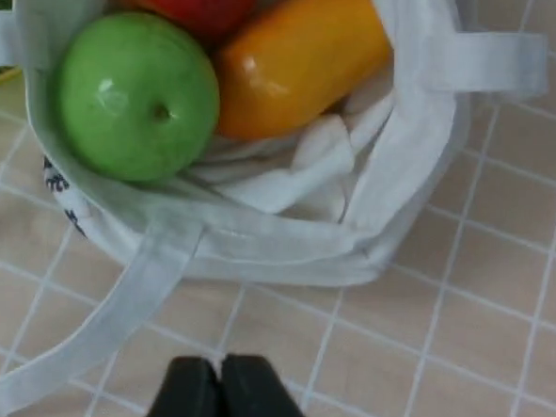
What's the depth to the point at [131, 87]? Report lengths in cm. 37.4 centimeters
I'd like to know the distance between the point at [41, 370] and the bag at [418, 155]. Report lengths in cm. 19.9 centimeters
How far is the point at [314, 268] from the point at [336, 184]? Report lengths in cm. 4.8 centimeters
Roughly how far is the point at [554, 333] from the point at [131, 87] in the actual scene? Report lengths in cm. 25.7 centimeters
